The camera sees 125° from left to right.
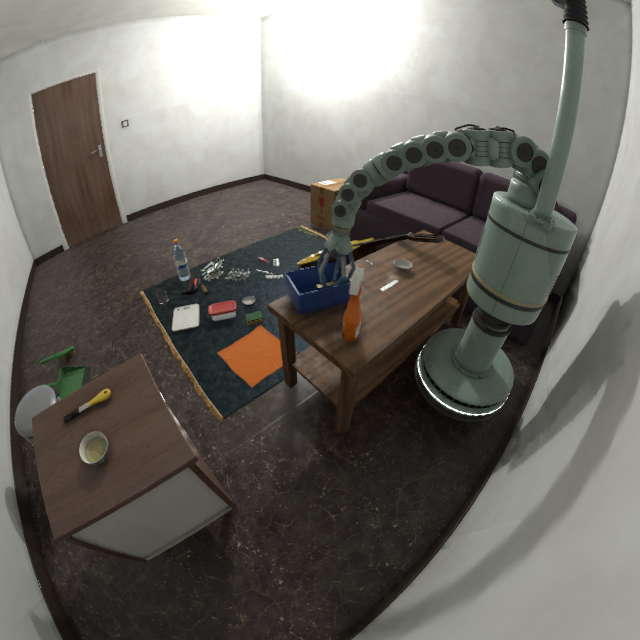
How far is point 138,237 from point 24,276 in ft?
4.51

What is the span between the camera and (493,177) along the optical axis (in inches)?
65.00

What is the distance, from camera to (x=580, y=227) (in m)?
1.50

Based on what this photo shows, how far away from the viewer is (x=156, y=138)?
2.73m

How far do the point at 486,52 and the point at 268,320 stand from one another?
2.59m

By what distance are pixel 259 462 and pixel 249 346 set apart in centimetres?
64.1

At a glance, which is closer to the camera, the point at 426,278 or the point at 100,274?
the point at 426,278

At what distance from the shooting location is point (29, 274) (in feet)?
6.66

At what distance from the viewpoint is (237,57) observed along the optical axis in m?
2.70

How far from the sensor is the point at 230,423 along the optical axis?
118.0cm

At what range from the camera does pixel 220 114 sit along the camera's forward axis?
3.10 meters

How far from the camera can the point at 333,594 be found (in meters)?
0.67

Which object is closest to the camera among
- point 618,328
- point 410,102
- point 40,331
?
point 618,328

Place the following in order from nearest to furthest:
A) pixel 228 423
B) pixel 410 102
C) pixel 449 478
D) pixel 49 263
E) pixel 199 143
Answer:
1. pixel 449 478
2. pixel 228 423
3. pixel 410 102
4. pixel 49 263
5. pixel 199 143

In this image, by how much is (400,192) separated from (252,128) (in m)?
2.68

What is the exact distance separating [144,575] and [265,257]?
214.1cm

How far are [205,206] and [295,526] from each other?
11.341 ft

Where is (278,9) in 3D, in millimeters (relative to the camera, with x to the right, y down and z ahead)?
(-521, -3895, 2179)

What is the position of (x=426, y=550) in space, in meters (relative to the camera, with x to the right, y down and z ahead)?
(0.380, 0.823, 0.775)

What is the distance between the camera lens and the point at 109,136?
2302mm

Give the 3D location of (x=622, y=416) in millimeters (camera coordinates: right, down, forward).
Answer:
(493, 157, 277)

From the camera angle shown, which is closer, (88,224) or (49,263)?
(49,263)
